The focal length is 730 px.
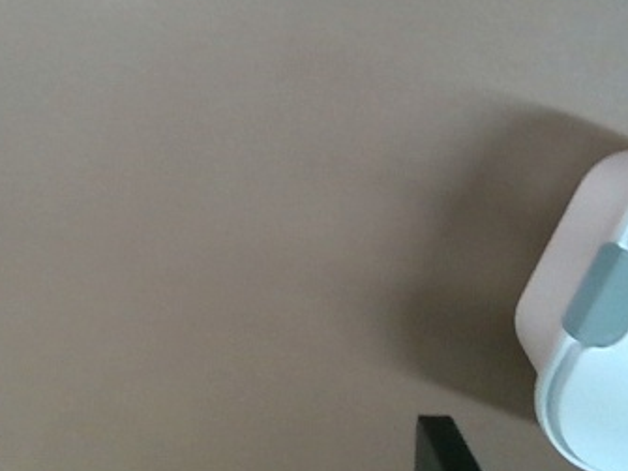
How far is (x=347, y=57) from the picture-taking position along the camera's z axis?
0.590 m

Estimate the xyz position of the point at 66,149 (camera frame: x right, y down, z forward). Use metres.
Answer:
(-0.210, -0.073, 0.598)

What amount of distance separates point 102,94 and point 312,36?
0.592 ft

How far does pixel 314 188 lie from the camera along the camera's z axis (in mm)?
619

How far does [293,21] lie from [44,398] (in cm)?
40.5

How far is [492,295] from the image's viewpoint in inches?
25.47

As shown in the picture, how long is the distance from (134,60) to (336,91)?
169 millimetres

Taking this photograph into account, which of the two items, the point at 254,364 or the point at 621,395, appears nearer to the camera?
the point at 621,395

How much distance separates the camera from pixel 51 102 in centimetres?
58.7

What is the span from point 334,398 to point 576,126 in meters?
0.313

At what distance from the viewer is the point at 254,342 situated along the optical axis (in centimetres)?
65.2

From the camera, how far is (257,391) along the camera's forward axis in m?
0.665

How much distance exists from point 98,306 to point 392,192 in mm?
277

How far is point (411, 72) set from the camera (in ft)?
1.956

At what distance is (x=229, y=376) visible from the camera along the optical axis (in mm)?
660

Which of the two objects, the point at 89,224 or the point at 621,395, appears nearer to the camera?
the point at 621,395

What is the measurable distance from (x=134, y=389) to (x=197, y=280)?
0.121 m

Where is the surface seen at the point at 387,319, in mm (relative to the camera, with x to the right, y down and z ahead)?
(62, 73, 651)

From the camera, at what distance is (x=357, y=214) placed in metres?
0.626

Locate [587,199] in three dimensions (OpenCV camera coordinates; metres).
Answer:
(0.216, -0.029, 0.596)
